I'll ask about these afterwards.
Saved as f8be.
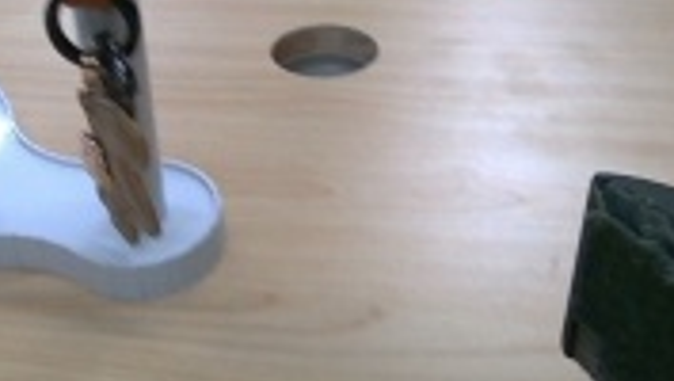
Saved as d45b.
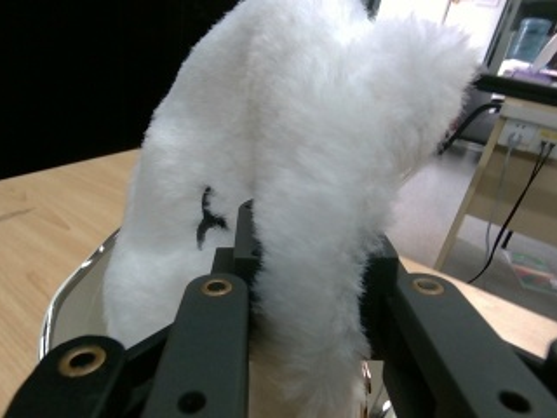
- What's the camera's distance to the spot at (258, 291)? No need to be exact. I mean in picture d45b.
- 8 centimeters
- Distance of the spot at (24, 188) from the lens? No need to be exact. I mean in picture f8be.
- 29 centimeters
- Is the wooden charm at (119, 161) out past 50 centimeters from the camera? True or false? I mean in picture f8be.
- false
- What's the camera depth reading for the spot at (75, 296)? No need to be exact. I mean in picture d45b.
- 14 centimeters
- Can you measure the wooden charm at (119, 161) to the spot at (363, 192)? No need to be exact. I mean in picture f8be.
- 10 centimeters
